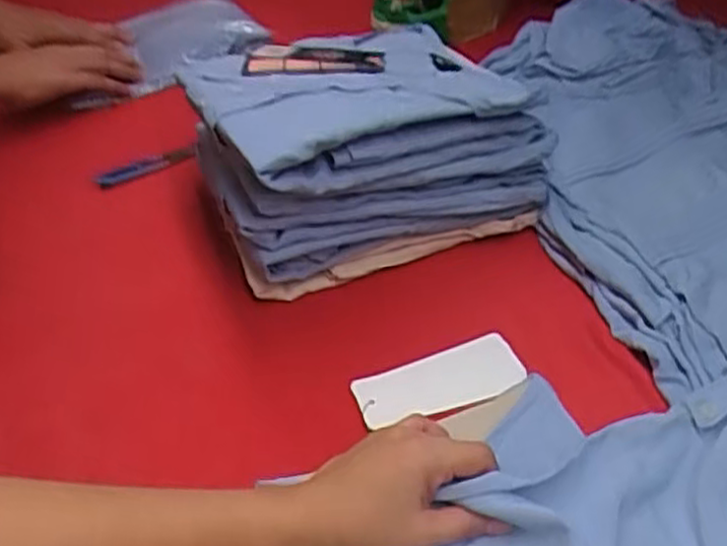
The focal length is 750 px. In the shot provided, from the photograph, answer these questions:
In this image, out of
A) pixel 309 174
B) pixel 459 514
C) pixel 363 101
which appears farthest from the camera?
pixel 363 101

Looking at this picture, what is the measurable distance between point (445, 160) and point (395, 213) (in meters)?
0.057

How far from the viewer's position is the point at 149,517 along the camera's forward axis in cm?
38.8

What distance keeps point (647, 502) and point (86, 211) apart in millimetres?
629

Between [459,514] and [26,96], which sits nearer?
[459,514]

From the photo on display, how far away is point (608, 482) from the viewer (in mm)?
445

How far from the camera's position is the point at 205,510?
1.320 feet

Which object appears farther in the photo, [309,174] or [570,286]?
[570,286]

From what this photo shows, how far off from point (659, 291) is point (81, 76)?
696 mm

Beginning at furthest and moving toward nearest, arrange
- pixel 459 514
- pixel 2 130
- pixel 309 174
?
pixel 2 130 > pixel 309 174 > pixel 459 514

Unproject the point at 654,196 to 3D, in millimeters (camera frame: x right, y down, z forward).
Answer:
(244, -64, 627)

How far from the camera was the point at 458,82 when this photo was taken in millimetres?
650

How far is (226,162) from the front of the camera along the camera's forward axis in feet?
1.905

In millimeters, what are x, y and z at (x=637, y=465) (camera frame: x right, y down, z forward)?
(168, 118, 459)

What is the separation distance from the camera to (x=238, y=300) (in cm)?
62.8

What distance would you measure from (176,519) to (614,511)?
24.4 cm

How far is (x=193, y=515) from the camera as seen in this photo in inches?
15.60

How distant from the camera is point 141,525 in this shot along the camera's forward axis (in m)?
0.380

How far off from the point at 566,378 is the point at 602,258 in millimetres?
103

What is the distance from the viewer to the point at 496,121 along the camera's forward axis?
1.914 ft

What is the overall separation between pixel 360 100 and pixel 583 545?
35.3 cm

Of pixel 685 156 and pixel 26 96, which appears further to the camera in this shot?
pixel 26 96

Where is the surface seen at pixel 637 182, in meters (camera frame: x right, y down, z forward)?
(0.240, -0.079, 0.657)
